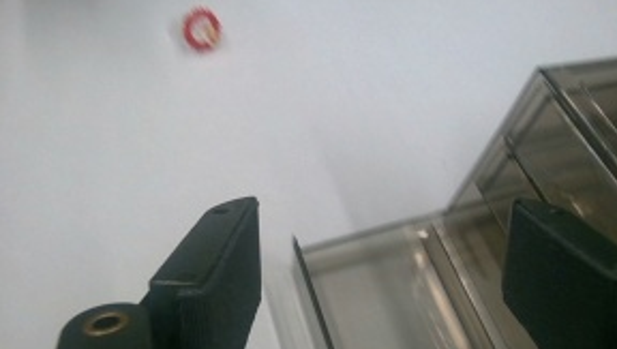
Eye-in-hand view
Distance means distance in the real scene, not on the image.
Operator: Judging from the image, how far is the spot at pixel 532,101 from the spot at pixel 108,200?
Robot: About 19.1 centimeters apart.
Operator: Less than 40 centimeters between the lens and the spot at pixel 416,294? Yes or no?
Robot: Yes
Operator: What depth would a depth sensor at the camera report for the spot at pixel 108,200?
Robot: Maybe 22.8 centimeters.
Operator: Taking 20 centimeters as the threshold, is the spot at pixel 365,18 beyond it from the camera? Yes or no?
Robot: Yes
Operator: i need the depth for the spot at pixel 129,200
Robot: The depth is 22.9 centimeters.
